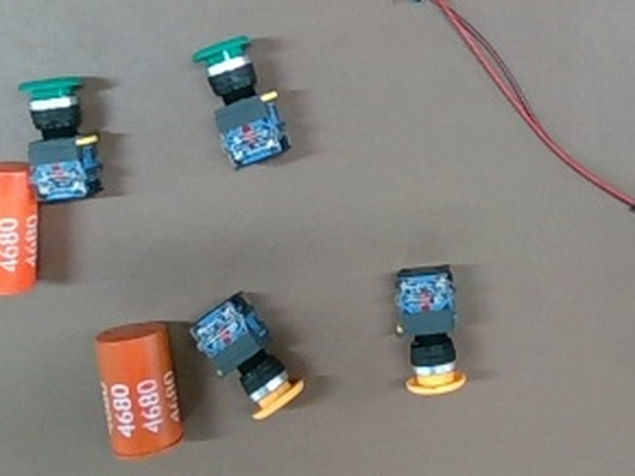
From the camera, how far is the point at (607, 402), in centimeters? Roughly 54.8 cm.
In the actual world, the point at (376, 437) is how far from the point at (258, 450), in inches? Roughly 3.3 in.
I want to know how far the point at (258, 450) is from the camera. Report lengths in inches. Roughly 23.8 in.
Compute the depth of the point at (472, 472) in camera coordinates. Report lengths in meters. Roughly 0.576 m.
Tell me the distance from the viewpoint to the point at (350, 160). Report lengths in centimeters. Roughly 55.4 cm.
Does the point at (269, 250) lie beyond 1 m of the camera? Nope.
